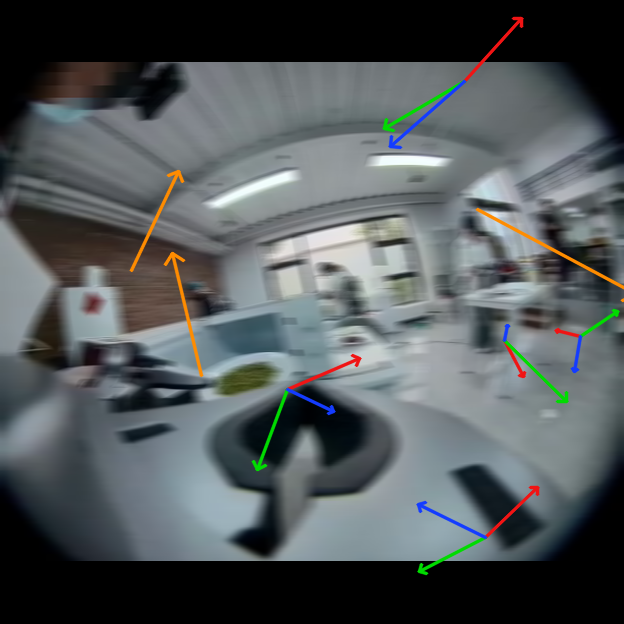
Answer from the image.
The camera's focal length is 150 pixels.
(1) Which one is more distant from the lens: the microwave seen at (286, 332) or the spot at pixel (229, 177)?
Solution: the spot at pixel (229, 177)
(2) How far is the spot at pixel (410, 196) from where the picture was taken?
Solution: 2.51 m
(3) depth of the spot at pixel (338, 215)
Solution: 2.88 m
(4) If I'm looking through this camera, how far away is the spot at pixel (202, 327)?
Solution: 0.45 m
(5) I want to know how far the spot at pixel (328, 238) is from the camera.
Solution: 3.16 m
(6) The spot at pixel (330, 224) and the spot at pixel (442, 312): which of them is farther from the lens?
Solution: the spot at pixel (330, 224)
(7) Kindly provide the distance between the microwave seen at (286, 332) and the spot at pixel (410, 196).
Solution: 3.92 m
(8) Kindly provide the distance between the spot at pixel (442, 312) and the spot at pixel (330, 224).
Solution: 2.82 m
